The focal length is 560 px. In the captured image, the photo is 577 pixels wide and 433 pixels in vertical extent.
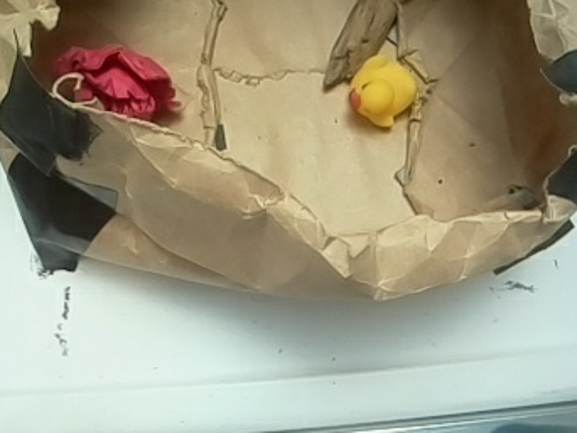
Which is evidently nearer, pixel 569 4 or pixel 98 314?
pixel 569 4

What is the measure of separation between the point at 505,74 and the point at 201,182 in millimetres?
202

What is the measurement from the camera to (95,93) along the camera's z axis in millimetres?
263

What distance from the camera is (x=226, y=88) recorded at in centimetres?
31.0

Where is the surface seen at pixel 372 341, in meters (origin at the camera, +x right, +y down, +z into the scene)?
(0.043, 0.063, 0.284)

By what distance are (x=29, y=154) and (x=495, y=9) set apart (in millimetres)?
253

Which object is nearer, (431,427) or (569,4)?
(569,4)

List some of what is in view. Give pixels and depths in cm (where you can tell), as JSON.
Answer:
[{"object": "white tray", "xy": [287, 351], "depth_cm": 28.2}, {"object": "yellow duck", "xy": [383, 90], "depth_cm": 28.9}, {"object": "brown paper basin", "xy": [287, 231]}, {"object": "red crumpled paper wad", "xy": [120, 76], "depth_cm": 26.5}]

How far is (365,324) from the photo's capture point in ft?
0.939

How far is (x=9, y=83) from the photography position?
0.645 feet

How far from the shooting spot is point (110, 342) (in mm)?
279

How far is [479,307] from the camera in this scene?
0.291 meters

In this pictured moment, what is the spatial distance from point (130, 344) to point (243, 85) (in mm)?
152

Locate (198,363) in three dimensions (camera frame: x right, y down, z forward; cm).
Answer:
(-4.6, 7.5, 27.9)

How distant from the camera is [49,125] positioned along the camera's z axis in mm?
195

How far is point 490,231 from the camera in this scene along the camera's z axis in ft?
0.660

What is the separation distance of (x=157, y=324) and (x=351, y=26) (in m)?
0.187
